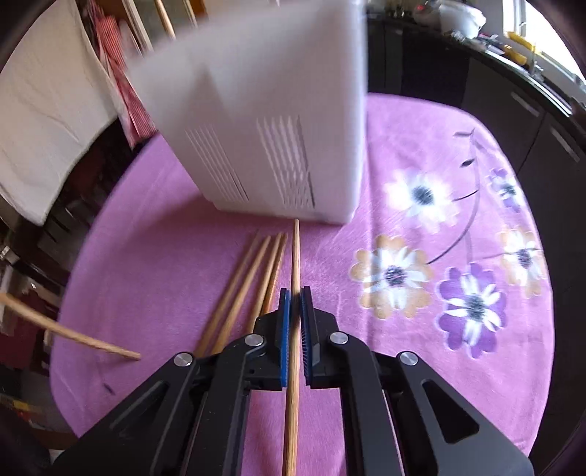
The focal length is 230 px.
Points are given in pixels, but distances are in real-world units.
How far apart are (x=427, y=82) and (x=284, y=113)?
50.26 inches

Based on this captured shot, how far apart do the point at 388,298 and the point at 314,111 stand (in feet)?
0.40

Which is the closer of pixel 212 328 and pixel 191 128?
pixel 191 128

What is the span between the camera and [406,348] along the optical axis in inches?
4.63

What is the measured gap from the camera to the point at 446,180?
0.578ft

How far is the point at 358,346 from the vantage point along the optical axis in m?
0.07

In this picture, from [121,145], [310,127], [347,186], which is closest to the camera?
[310,127]

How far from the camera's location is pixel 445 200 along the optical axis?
16.5 cm

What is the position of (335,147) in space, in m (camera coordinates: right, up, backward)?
(0.022, 0.046, -0.103)

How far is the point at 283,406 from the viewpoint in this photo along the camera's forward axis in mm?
113

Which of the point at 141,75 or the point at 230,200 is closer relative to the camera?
the point at 141,75

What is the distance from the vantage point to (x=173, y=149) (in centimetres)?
13.3

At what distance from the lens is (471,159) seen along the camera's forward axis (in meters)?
0.18

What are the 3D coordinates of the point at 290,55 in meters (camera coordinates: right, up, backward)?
(0.000, 0.071, -0.064)

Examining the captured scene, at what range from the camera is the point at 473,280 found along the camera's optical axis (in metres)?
0.13

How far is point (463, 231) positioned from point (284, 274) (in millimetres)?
152

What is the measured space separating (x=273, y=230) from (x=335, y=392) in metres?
0.13
